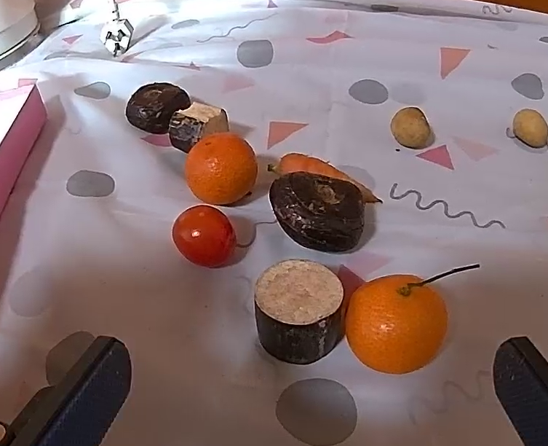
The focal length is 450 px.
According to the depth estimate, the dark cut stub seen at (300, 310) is 0.17m from the camera.
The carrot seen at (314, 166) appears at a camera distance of 0.24m.
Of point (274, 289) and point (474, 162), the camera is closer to point (274, 289).
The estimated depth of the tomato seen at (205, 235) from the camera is 0.20m.
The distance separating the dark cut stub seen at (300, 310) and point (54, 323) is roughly 0.12m.
